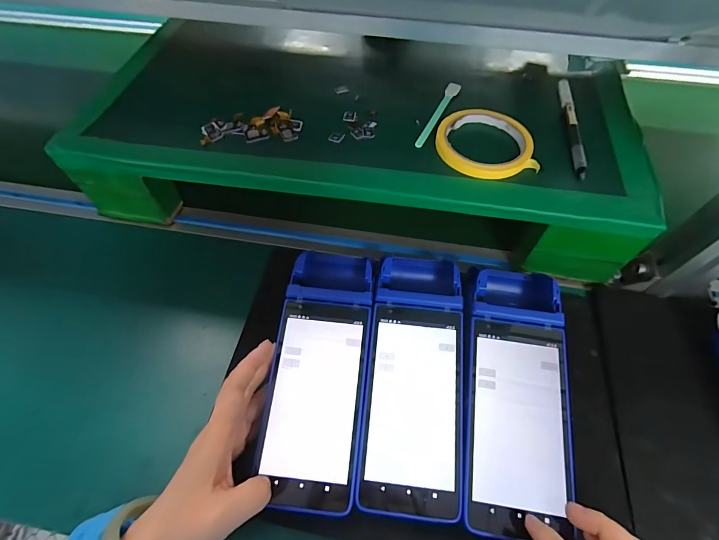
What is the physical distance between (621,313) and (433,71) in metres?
0.349

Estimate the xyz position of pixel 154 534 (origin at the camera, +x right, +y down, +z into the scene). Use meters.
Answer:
(-0.132, 0.170, 0.234)

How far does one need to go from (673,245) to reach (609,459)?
0.213m

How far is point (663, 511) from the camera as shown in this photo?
0.282 metres

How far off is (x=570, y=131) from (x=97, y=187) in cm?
49.6

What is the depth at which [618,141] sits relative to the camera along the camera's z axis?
0.364 metres

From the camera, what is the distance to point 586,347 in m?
0.356

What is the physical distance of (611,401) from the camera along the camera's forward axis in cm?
32.5

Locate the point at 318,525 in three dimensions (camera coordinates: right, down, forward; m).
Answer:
(-0.031, 0.193, 0.273)

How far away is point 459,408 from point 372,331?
0.309ft

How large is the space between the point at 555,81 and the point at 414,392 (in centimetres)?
37.6

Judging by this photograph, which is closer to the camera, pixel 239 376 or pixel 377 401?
pixel 239 376

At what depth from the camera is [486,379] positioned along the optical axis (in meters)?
0.300

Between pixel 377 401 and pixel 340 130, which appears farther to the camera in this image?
pixel 340 130

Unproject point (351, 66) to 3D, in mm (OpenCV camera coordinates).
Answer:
(-10, -262, 468)

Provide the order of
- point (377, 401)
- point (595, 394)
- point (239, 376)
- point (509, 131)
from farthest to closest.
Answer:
point (509, 131)
point (595, 394)
point (377, 401)
point (239, 376)

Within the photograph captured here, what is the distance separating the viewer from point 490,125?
37.4 cm

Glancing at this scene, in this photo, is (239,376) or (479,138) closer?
(239,376)

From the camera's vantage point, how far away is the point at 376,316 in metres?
0.322

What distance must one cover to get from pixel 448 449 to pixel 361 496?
7.8cm

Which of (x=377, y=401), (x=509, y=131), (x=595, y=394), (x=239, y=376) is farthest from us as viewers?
(x=509, y=131)

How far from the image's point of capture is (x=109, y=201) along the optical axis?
1.303 feet

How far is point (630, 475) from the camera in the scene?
0.962 feet
